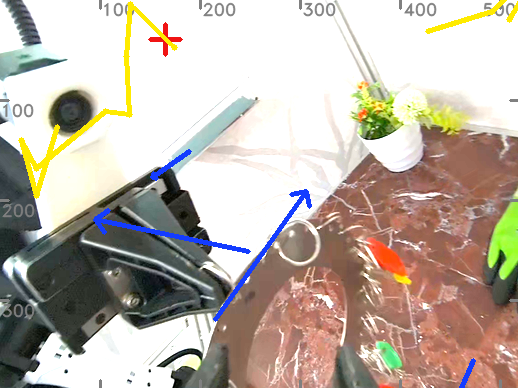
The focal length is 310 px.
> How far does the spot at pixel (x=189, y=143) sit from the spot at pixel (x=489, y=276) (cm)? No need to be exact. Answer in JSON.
{"result_cm": 58}
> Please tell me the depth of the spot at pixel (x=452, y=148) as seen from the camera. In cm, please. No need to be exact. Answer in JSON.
{"result_cm": 65}
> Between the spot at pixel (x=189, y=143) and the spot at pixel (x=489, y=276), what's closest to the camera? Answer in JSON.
{"result": "spot at pixel (x=489, y=276)"}
